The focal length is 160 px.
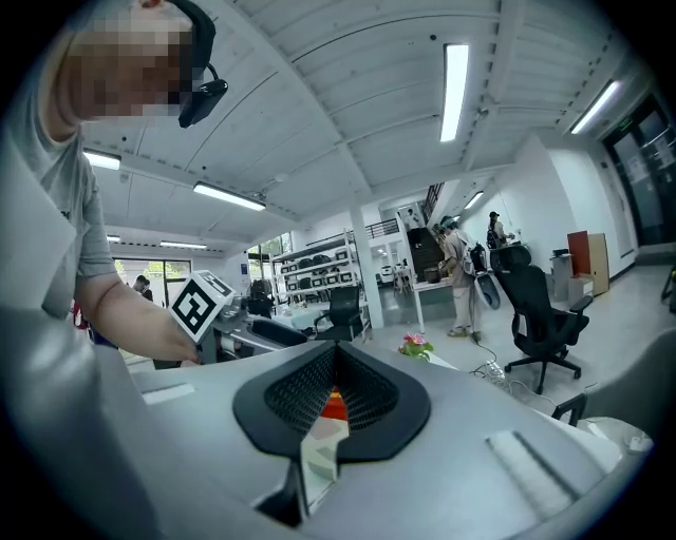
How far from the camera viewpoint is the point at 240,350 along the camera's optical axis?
0.173 meters

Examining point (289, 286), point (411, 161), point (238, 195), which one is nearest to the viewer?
point (238, 195)

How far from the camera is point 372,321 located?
3.038 meters

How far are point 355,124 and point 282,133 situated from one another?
2.937ft

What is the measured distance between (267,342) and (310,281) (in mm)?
3242

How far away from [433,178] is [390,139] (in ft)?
4.514

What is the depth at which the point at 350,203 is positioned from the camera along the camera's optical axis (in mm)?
3354

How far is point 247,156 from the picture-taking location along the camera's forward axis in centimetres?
173.8

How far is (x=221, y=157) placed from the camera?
158.6 centimetres

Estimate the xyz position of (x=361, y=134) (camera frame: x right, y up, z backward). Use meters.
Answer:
(0.282, 1.614, -1.666)

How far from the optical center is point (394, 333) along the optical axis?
2.576 meters

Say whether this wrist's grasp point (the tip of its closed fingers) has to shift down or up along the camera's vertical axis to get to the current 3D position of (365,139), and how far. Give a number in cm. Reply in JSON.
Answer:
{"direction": "up", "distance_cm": 176.5}

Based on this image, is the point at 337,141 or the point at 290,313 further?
the point at 290,313

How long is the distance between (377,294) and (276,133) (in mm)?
3086

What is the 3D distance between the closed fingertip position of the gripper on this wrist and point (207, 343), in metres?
0.169

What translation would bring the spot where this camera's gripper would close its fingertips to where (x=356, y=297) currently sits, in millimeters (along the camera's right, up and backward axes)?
(239, -419, -1997)

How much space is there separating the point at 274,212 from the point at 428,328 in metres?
3.747

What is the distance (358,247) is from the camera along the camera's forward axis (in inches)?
128.64

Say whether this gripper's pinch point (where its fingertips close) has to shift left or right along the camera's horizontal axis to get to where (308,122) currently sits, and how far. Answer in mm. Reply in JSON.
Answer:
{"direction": "left", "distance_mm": 345}

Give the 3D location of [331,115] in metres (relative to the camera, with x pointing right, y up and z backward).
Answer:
(-0.092, 1.675, -1.418)

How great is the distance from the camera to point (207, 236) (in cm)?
334.1

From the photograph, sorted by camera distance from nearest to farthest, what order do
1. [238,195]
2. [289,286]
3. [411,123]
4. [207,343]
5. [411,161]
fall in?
[207,343]
[411,123]
[238,195]
[411,161]
[289,286]

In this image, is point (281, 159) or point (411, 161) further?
point (411, 161)

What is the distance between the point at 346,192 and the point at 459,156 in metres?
2.410

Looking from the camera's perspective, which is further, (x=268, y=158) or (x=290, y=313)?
(x=290, y=313)

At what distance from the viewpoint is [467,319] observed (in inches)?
69.53

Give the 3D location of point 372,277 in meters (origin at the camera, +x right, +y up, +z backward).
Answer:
(0.663, -0.300, -3.141)
